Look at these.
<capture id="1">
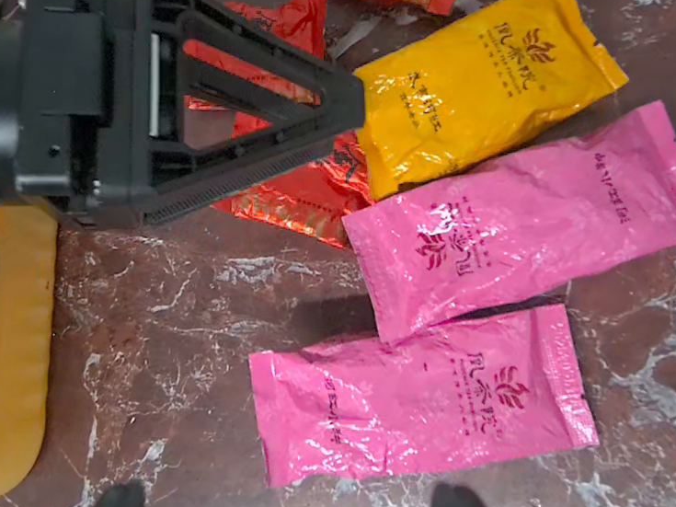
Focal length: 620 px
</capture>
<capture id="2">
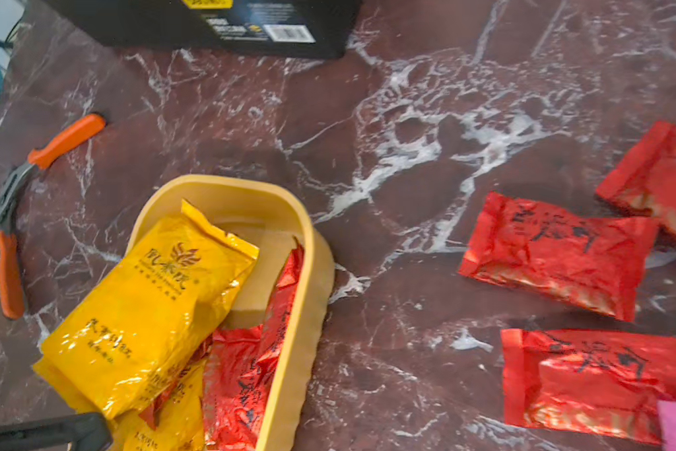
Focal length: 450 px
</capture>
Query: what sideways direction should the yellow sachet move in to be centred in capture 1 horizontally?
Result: left
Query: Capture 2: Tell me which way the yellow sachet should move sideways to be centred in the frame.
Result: right
